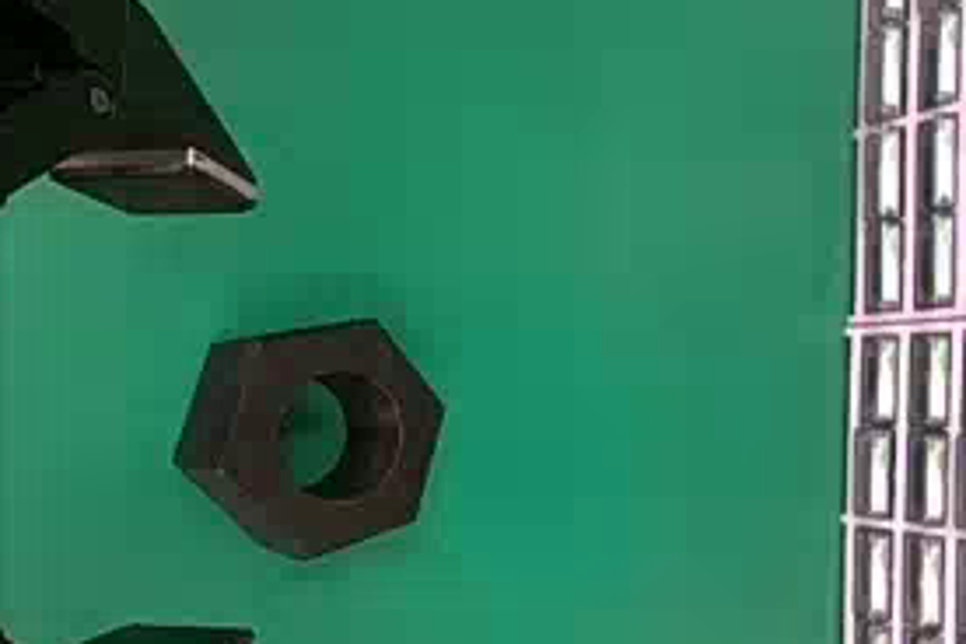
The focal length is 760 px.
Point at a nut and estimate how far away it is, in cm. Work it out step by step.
Position in the image: (323, 516)
Opposite edges: (193, 403), (430, 465)
Size in the image = sqrt((430 - 193)^2 + (465 - 403)^2) = 245 px
Real size: about 9.2 cm
Depth = focal length * real size / size in the image = 760 * 9.2 / 245 = 28.5 cm
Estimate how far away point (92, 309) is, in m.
0.27
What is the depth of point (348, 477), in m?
0.32
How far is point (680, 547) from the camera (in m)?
0.50
